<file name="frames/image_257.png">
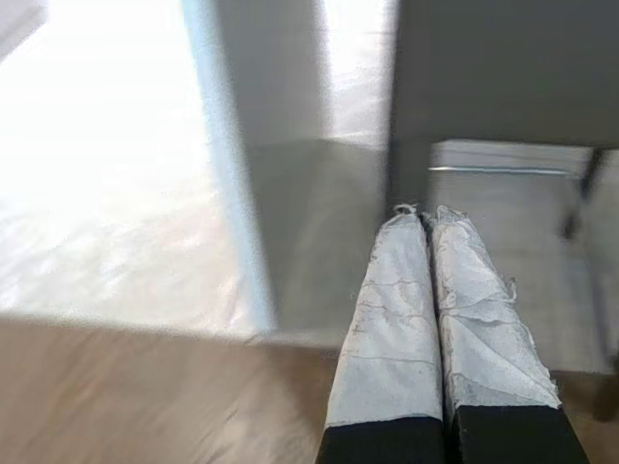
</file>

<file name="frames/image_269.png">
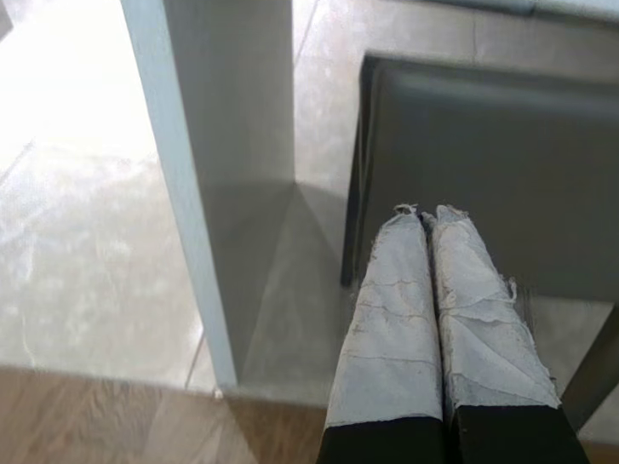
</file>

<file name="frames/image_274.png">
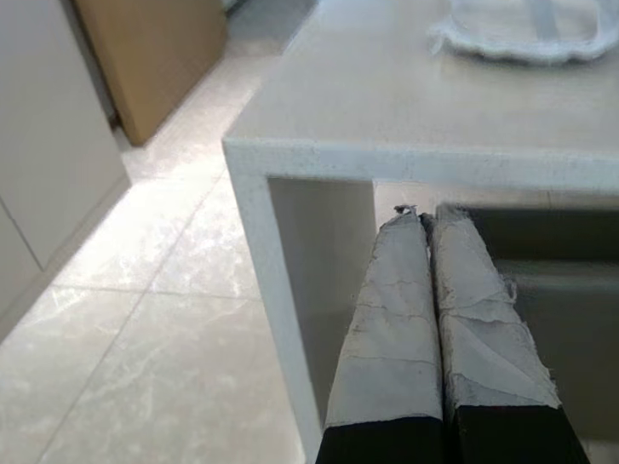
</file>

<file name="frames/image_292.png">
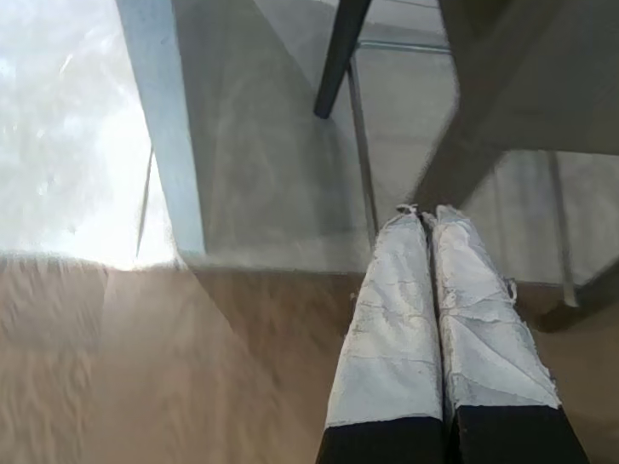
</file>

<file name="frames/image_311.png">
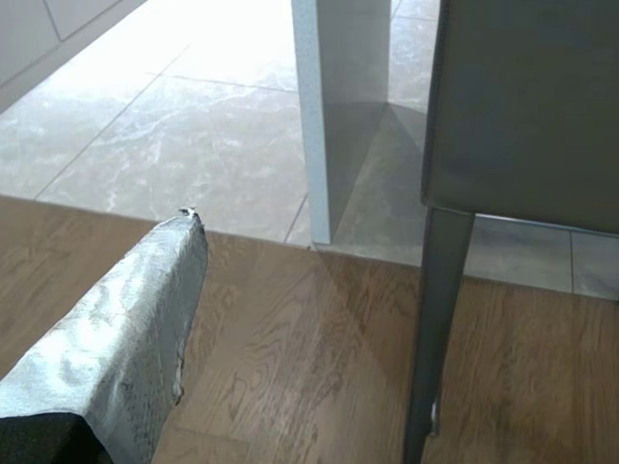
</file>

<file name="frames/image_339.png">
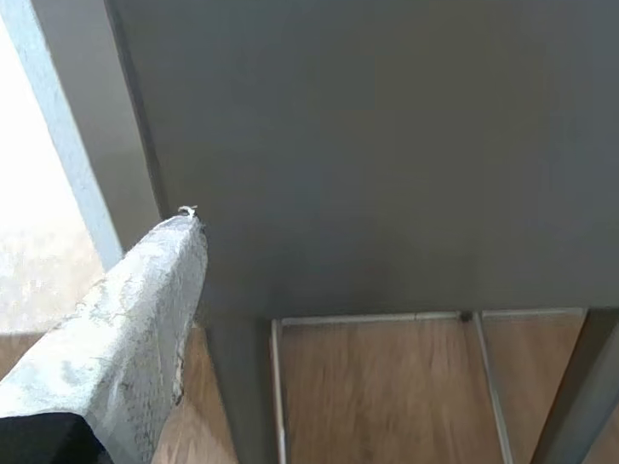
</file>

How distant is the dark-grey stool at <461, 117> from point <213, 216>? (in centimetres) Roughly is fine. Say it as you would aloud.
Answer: fifteen centimetres
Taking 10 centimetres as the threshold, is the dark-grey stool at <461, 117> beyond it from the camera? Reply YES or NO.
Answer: YES
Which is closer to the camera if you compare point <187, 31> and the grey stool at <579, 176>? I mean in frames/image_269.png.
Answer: the grey stool at <579, 176>
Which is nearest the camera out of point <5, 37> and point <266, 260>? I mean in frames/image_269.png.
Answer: point <266, 260>
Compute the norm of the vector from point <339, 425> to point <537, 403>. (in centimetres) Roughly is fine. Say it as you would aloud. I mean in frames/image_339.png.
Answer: thirty-four centimetres
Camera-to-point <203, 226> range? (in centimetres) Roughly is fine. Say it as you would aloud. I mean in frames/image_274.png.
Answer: one hundred eighty-seven centimetres
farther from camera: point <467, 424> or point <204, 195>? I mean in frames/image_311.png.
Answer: point <204, 195>
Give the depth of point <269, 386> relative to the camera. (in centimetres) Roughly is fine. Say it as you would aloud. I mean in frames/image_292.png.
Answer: eighty centimetres
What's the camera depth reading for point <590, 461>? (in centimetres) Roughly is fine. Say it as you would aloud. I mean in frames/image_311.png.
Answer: eighty centimetres
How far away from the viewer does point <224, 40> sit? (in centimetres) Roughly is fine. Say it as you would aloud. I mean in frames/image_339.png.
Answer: twenty-six centimetres
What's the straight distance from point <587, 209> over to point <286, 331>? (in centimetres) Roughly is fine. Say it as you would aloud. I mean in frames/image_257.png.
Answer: seventy centimetres
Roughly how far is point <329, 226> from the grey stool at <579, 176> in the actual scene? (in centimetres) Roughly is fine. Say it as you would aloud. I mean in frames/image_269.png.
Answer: ninety-one centimetres
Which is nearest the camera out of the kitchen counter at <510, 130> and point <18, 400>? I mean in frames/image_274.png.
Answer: the kitchen counter at <510, 130>
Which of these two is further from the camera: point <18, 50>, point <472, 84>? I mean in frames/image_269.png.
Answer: point <18, 50>
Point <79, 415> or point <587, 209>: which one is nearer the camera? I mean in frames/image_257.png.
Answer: point <79, 415>
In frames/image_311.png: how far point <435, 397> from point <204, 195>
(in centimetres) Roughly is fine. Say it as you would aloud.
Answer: eighty centimetres
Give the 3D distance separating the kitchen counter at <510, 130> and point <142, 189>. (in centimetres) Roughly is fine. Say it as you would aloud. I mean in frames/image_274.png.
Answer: one hundred seventy-five centimetres
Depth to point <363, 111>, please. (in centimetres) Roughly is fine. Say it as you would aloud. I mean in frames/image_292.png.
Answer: one hundred one centimetres
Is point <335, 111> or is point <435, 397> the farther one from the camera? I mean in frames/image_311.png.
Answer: point <335, 111>
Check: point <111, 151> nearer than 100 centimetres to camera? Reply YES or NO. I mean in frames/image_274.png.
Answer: NO
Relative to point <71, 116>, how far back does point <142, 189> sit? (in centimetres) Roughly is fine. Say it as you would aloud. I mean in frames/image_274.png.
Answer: twenty-eight centimetres
